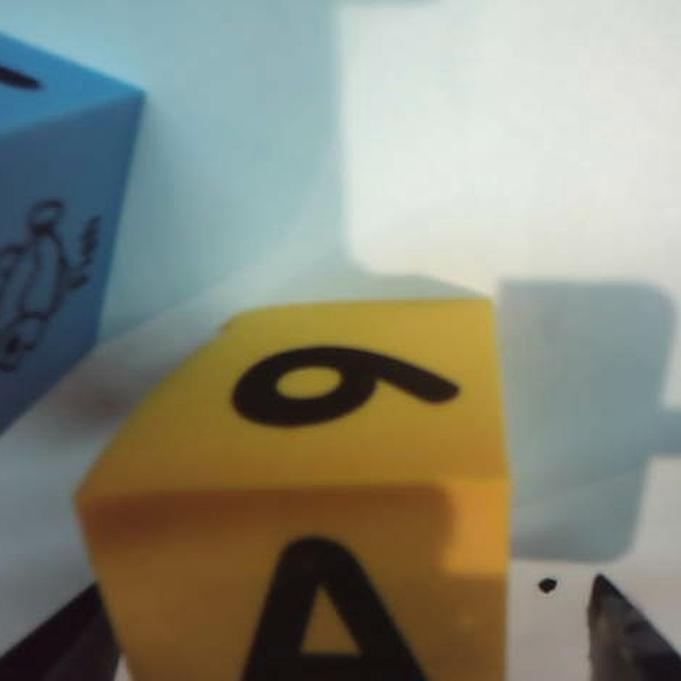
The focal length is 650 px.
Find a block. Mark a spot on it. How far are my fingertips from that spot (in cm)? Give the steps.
Where the fingertips would meet: at (353, 599), depth ≈ 9.5 cm
Block: at (295, 514), depth ≈ 7.4 cm
Forward = object depth - fingertip depth = 7.4 - 9.5 = -2.1 cm
Right of the fingertips ≈ -0.5 cm
Down from the fingertips ≈ -1.8 cm
Straight-line distance = sqrt(forward^2 + right^2 + down^2) = sqrt((-2.1)^2 + (-0.5)^2 + (-1.8)^2) = 2.8 cm
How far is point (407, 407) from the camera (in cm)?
8.5
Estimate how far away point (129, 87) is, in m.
0.102
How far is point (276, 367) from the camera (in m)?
0.097
